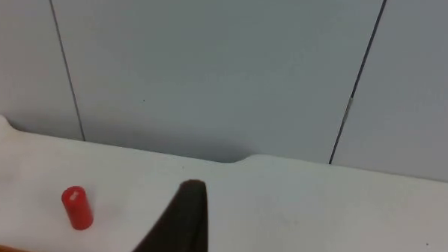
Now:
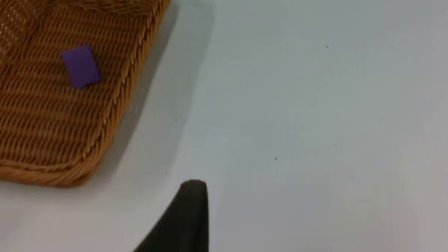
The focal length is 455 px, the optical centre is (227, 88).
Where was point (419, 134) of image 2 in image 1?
out of view
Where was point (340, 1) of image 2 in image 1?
out of view
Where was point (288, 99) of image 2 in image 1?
out of view
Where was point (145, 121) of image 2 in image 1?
out of view
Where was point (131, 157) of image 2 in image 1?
out of view
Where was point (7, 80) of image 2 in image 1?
out of view
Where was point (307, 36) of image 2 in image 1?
out of view
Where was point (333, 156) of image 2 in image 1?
out of view
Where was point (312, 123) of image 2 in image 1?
out of view
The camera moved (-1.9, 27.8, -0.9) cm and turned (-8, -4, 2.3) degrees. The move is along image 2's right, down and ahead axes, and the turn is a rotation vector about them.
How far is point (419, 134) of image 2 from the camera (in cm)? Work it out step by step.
Same point in image 1: out of view, so can't triangulate
Depth ≈ 46.1 cm
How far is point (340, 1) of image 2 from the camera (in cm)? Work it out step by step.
Same point in image 1: out of view, so can't triangulate
Depth ≈ 60.4 cm
